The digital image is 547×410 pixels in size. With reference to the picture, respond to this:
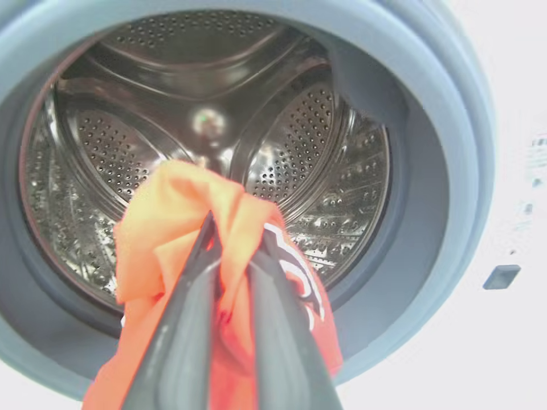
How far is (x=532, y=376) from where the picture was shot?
0.865 ft

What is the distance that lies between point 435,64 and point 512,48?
0.038 m

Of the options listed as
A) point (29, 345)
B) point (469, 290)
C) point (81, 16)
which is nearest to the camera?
point (81, 16)

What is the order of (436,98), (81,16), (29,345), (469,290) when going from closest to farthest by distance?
(81,16) < (436,98) < (29,345) < (469,290)

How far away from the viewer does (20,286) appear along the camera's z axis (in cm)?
17.4

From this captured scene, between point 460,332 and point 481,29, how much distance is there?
22.0cm

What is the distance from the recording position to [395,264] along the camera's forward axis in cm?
25.1

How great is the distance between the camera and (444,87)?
0.128 m

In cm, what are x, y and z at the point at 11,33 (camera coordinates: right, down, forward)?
(-9.5, -6.3, 8.7)

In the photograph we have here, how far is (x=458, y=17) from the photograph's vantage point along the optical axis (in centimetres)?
11.5

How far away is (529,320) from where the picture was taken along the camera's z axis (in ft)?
0.763

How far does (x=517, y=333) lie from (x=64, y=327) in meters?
0.362

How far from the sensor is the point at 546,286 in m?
0.221

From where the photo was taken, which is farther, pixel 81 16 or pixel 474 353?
pixel 474 353

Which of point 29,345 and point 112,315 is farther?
point 112,315

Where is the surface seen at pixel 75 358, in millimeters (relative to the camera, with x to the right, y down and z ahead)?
(-153, 120, 201)

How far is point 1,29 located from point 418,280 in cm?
27.7

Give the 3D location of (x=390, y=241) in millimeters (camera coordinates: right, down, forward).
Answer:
(101, 31, 259)

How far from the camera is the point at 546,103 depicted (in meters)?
0.145

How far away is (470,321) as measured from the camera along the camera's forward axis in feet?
0.770

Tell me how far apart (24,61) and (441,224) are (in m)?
0.242

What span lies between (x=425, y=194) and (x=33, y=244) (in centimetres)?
29.7

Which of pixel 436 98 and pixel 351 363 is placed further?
pixel 351 363
